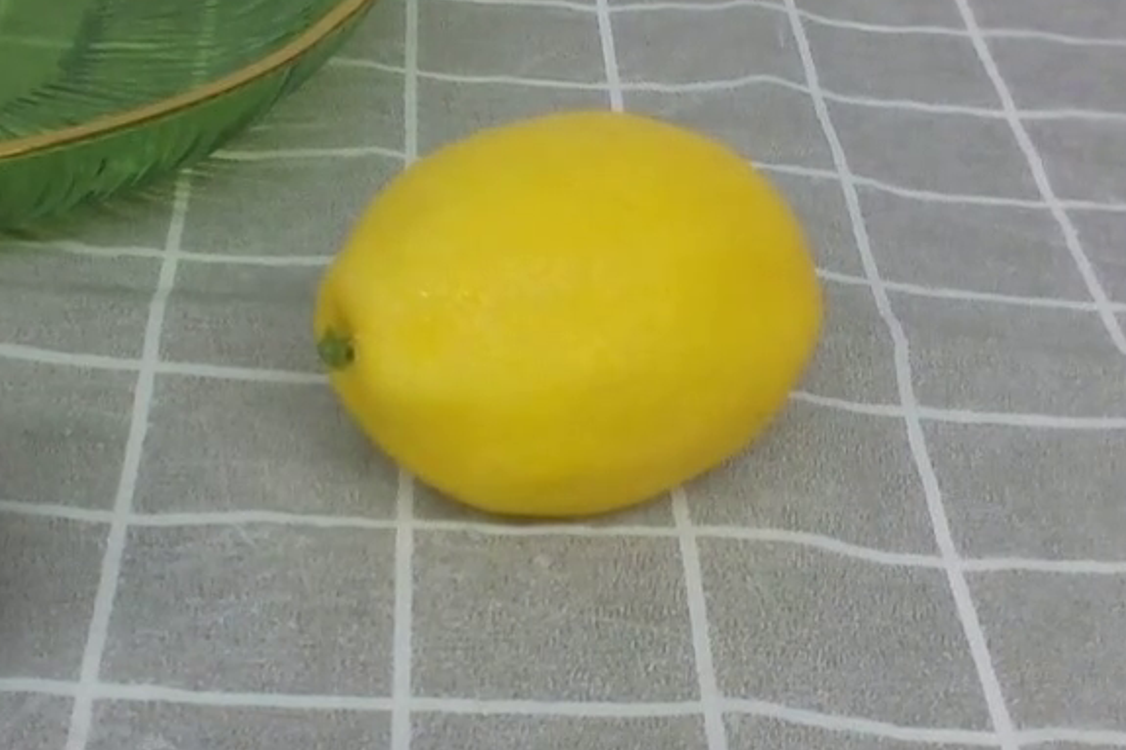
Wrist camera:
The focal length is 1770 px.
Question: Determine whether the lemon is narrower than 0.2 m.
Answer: Yep

